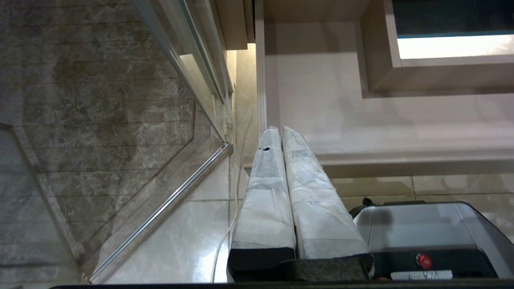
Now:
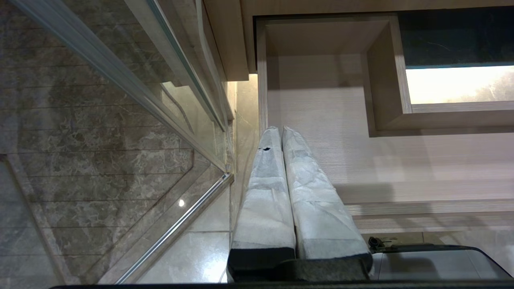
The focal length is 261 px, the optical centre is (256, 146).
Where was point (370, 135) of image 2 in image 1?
[363, 97]
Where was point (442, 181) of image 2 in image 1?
[432, 139]
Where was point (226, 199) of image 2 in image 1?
[225, 169]
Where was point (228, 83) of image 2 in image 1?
[227, 53]
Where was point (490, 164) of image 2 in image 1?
[478, 123]
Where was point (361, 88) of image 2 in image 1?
[355, 53]
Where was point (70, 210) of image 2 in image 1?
[74, 180]
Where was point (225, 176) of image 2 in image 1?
[225, 145]
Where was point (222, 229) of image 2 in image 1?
[221, 198]
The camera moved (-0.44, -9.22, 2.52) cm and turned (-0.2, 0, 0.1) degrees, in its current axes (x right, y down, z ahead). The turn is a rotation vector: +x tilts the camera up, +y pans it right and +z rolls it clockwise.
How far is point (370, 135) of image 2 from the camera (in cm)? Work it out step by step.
Match in image 1: (363, 97)
Lens distortion: small
Without the rotation = (363, 97) rotated by (0.2, 0, -0.1) degrees = (363, 96)
Shift in y = 96 - 135 = -39 px
Pixels from centre = 96 - 146 = -50 px
Depth = (focal length * move down - pixels from centre * move ahead) / shift = (261 * (-9.22) - (-50) * 2.52) / (-39) = (-2406.42 - (-126)) / (-39) = -2280.42 / (-39) = 58.5 cm
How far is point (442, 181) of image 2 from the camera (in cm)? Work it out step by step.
Match in image 1: (432, 139)
Lens distortion: small
Without the rotation = (432, 139) rotated by (0.2, 0, -0.1) degrees = (432, 138)
Shift in y = 138 - 181 = -43 px
Pixels from centre = 138 - 146 = -8 px
Depth = (focal length * move down - pixels from centre * move ahead) / shift = (261 * (-9.22) - (-8) * 2.52) / (-43) = (-2406.42 - (-20.16)) / (-43) = -2386.26 / (-43) = 55.5 cm
